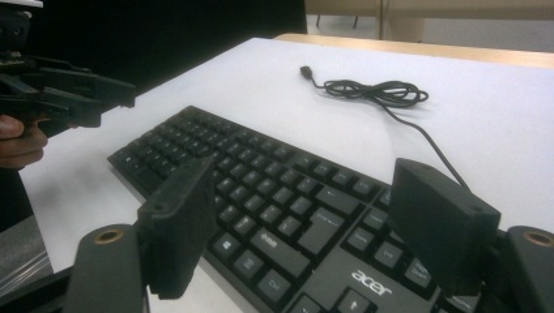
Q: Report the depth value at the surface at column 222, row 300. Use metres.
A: 0.195 metres
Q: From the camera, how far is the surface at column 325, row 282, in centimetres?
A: 17.2 centimetres
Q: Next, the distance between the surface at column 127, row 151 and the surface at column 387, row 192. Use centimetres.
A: 28.6 centimetres
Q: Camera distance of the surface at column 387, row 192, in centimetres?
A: 20.8 centimetres
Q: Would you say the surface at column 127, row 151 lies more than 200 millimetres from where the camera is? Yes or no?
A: yes
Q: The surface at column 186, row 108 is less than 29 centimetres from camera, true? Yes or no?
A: no
